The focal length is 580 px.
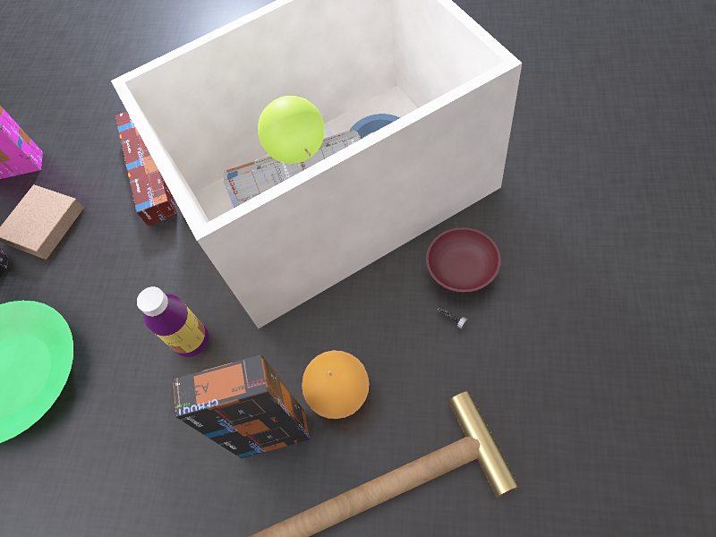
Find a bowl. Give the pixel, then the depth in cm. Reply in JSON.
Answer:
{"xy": [463, 259], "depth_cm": 75.0}

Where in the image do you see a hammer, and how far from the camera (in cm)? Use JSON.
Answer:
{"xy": [411, 476], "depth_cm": 61.2}

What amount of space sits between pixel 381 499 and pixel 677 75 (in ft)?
2.414

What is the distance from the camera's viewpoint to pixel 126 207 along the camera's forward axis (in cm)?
86.0

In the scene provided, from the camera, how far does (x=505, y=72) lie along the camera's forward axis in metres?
0.605

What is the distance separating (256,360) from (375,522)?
0.795 ft

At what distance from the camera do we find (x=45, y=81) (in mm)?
1013

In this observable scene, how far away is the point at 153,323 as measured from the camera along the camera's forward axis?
65.2 cm

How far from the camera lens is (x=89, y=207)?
868mm

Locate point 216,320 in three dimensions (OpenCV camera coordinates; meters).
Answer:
(-0.184, 0.068, 0.754)

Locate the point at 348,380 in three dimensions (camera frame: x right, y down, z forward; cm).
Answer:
(-1.0, 12.1, 62.7)

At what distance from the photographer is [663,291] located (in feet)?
2.306

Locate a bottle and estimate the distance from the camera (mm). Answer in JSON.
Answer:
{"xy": [173, 322], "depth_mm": 658}

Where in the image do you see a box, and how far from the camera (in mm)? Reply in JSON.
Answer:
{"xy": [39, 221], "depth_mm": 834}

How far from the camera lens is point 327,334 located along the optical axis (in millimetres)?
727

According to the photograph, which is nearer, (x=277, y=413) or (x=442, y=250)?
(x=277, y=413)

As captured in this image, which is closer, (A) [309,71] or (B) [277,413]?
(B) [277,413]

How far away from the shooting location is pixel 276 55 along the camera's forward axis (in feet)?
2.452

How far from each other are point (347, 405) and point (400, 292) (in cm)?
17.7

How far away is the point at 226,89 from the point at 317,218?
24.8cm

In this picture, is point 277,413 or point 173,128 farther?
point 173,128
